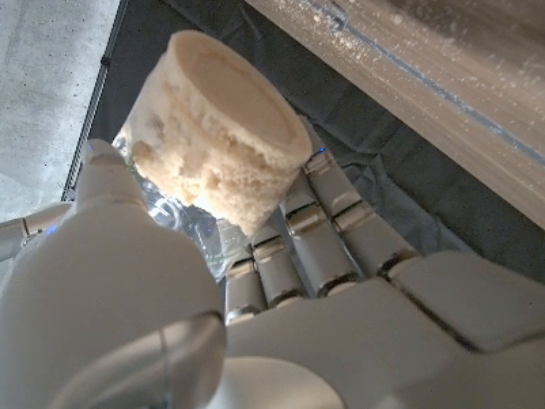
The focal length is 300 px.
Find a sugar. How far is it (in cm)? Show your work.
Pixel: (215, 143)
Endpoints: (144, 84), (288, 186)
Size in pixels = sqrt((288 - 144)^2 + (186 - 84)^2) = 176 px
Actual size ≈ 5.8 cm
Distance from the camera = focal length * actual size / size in pixels = 300 * 5.8 / 176 = 9.9 cm
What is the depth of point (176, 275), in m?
0.053
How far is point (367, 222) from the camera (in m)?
0.102
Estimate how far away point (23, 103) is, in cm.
71.7
